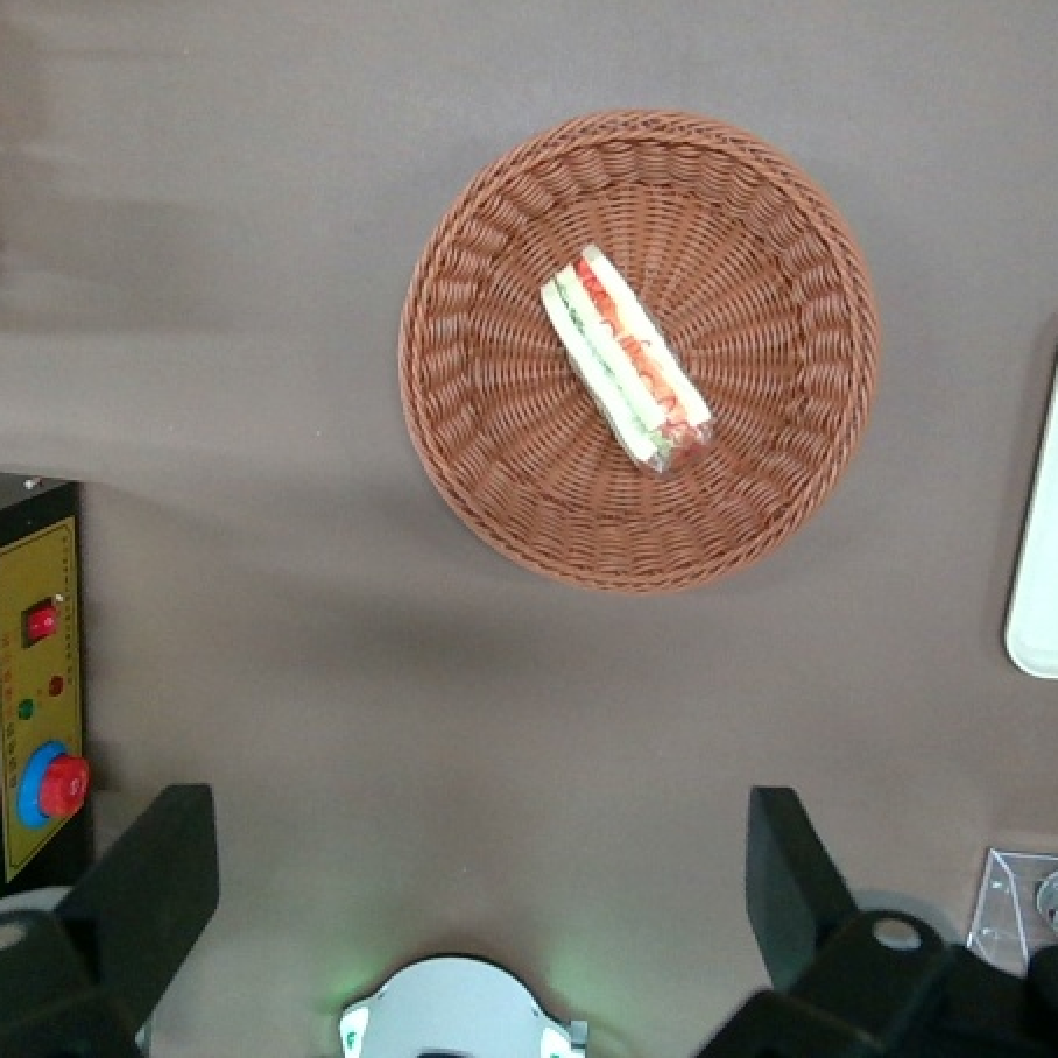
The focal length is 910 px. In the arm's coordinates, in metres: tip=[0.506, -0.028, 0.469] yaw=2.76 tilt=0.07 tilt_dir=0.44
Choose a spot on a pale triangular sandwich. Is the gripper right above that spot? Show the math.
Pale triangular sandwich: pixel (628, 357)
Spot straight below the gripper: (564, 444)
Gap right in the picture ~ 0.039 m
Gap up in the picture ~ 0.061 m
Picture right, in the arm's axes = (cos(yaw), sin(yaw)) = (cos(2.76), sin(2.76)) = (-0.928, 0.372)
Picture up, in the arm's axes = (-sin(yaw), cos(yaw)) = (-0.372, -0.928)
Move = gap right * picture right + gap up * picture up = 0.039 * (-0.928, 0.372) + 0.061 * (-0.372, -0.928) = (-0.059, -0.042) m
Goal = tip + move = (0.506, -0.028) + (-0.059, -0.042) = (0.447, -0.070) m
Length of the move = sqrt((-0.059)**2 + (-0.042)**2) = 0.072 m
Lined up (within 0.02 m)? 0.072 >= 0.02, so no
